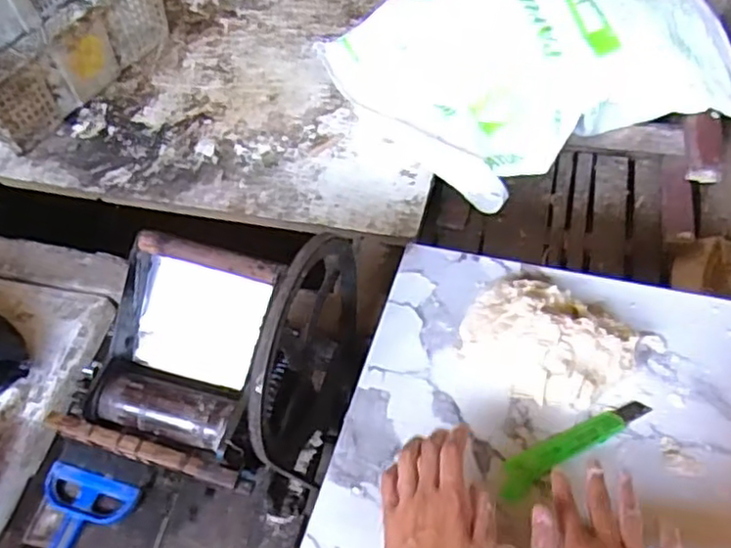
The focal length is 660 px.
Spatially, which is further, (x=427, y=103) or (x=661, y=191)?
(x=661, y=191)

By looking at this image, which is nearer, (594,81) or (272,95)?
(594,81)

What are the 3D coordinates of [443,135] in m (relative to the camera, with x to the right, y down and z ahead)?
(0.138, -0.243, 1.157)

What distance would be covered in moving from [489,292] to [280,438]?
0.28 metres

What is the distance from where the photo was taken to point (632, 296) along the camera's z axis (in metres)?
0.74

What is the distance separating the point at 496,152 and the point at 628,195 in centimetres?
37.0

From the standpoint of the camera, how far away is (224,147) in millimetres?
1267

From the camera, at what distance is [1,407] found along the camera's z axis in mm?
1020

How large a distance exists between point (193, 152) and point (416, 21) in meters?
0.48

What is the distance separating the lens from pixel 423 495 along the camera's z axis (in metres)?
0.56

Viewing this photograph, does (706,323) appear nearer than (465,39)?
Yes

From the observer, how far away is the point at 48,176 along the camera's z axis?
50.36 inches

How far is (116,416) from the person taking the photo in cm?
73.0

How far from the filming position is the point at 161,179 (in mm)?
1238

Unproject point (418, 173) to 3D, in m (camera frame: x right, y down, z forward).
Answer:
(0.094, -0.178, 1.172)

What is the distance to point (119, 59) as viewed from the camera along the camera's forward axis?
141.8 centimetres

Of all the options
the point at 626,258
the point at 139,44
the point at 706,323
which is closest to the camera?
the point at 706,323

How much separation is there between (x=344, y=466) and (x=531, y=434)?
0.623 feet

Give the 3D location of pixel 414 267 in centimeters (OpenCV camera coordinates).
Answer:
(6.0, -0.8, 80.1)

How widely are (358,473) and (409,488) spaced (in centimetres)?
10.8

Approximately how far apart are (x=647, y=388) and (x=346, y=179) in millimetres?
670

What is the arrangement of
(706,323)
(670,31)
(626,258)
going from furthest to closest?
(626,258)
(670,31)
(706,323)

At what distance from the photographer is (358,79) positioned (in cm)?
119.1
